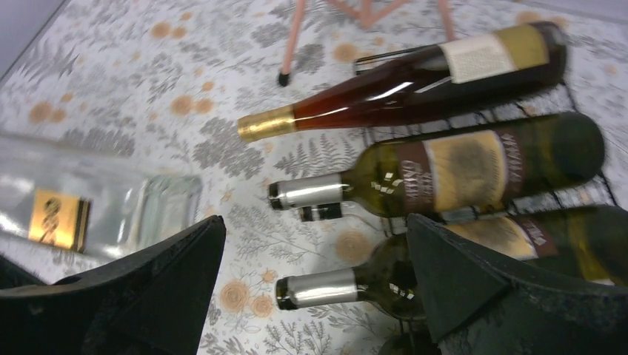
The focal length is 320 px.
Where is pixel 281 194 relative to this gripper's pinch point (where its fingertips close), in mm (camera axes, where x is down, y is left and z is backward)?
(-6, 32, -150)

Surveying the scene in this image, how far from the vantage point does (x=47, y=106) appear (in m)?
0.583

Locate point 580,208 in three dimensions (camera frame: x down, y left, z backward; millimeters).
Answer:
(23, -217, -260)

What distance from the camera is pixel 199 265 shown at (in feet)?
0.383

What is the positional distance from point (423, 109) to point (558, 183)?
13.3cm

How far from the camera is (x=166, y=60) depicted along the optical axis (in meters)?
0.578

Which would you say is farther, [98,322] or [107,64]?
[107,64]

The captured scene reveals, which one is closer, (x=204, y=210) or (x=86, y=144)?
(x=204, y=210)

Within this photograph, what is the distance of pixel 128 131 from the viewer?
21.31 inches

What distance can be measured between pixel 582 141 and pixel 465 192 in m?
0.106

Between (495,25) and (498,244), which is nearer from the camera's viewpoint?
(498,244)

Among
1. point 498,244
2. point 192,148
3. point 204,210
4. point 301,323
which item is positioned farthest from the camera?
point 192,148

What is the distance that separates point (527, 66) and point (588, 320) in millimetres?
303

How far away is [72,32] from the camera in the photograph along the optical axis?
63.5 centimetres

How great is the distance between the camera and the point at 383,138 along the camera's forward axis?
475 mm

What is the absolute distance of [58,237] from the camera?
0.192 metres

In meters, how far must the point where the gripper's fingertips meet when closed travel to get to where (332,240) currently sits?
0.296

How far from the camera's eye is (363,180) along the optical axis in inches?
11.36

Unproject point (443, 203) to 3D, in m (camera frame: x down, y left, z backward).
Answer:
(0.019, -0.109, -0.275)

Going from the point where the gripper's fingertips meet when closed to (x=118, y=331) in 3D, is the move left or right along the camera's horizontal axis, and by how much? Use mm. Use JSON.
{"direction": "left", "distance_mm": 43}

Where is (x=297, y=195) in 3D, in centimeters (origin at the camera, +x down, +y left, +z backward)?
(1.3, 1.8, -29.9)

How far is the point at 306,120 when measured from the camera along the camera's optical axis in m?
0.333

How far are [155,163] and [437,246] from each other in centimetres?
50.6

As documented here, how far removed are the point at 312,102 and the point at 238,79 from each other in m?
0.263

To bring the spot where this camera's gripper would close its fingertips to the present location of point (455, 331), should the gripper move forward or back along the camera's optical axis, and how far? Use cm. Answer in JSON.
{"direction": "back", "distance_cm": 5.2}

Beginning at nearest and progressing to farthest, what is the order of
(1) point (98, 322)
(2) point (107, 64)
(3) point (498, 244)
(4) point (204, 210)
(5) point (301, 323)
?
1. (1) point (98, 322)
2. (3) point (498, 244)
3. (5) point (301, 323)
4. (4) point (204, 210)
5. (2) point (107, 64)

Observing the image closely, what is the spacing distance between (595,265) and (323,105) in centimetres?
26.2
